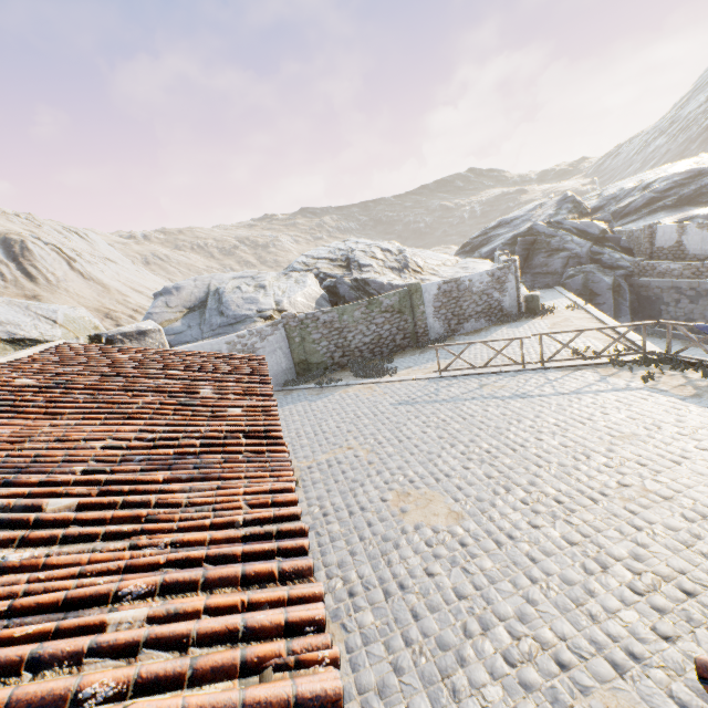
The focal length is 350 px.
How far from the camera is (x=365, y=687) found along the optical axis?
4277mm

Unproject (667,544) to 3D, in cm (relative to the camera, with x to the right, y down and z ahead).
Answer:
(461, 281, 521)

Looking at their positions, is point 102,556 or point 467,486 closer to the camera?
point 102,556

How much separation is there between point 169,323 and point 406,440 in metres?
14.3

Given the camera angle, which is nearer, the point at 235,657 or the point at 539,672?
the point at 235,657

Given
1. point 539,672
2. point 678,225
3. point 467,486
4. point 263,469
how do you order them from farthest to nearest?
point 678,225 > point 467,486 > point 539,672 > point 263,469

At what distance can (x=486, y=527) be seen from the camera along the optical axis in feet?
20.4

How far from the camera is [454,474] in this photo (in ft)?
25.6

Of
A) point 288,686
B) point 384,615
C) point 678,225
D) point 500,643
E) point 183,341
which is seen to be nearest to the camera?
point 288,686

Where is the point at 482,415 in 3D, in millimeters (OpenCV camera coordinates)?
(3643, 1736, 10008)

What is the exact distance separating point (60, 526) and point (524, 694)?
193 inches

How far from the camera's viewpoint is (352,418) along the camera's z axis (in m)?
11.6

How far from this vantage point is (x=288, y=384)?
16094 millimetres

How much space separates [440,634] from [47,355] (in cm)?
783

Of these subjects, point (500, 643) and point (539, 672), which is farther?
point (500, 643)

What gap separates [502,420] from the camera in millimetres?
9500

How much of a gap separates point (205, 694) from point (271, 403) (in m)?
3.88

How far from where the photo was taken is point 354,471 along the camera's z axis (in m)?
8.66

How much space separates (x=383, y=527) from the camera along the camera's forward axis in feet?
22.1

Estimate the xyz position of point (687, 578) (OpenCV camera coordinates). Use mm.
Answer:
(4439, 2981, 4711)

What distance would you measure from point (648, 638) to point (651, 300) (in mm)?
24292

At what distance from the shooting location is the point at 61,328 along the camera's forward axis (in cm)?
1324

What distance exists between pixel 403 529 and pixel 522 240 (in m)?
26.9
